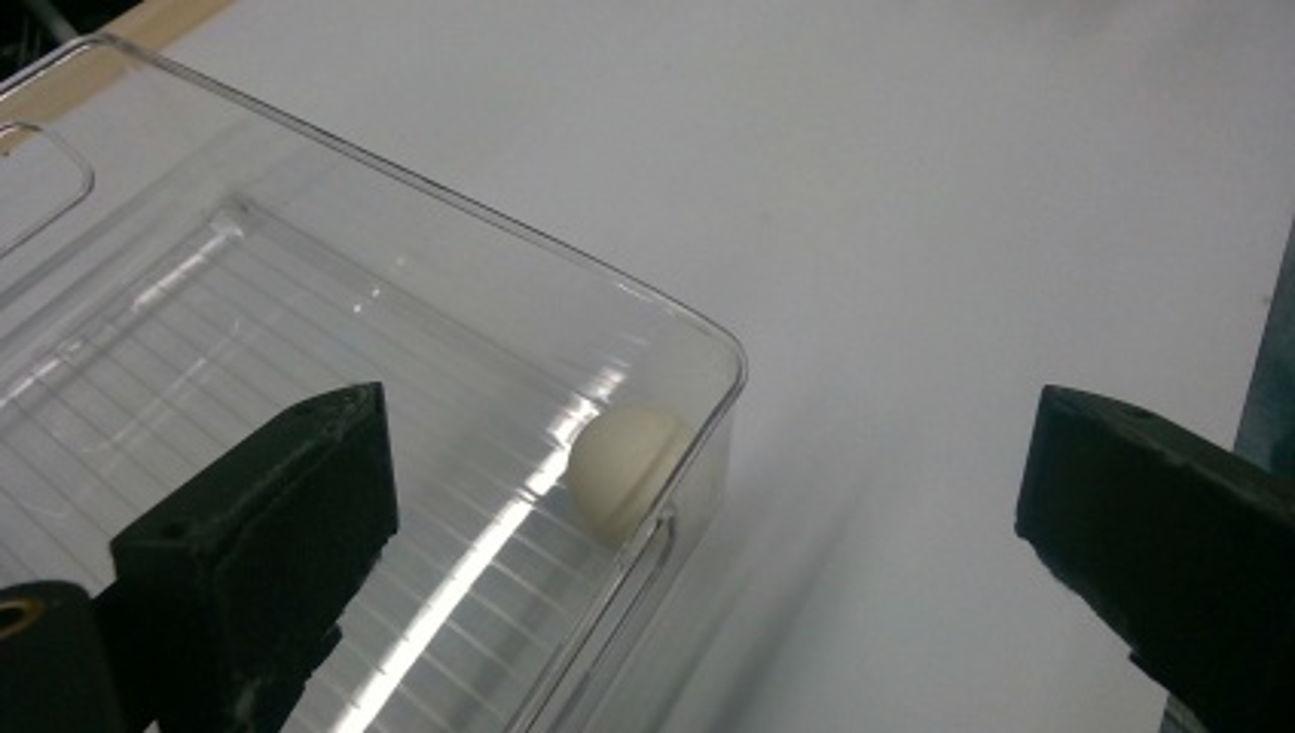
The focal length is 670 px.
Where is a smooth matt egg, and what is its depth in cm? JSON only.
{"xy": [624, 459], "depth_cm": 18.4}
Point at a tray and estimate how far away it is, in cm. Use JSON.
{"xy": [462, 276], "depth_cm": 26.8}
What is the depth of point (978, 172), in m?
0.276
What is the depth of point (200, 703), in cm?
5.8
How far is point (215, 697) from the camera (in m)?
0.058
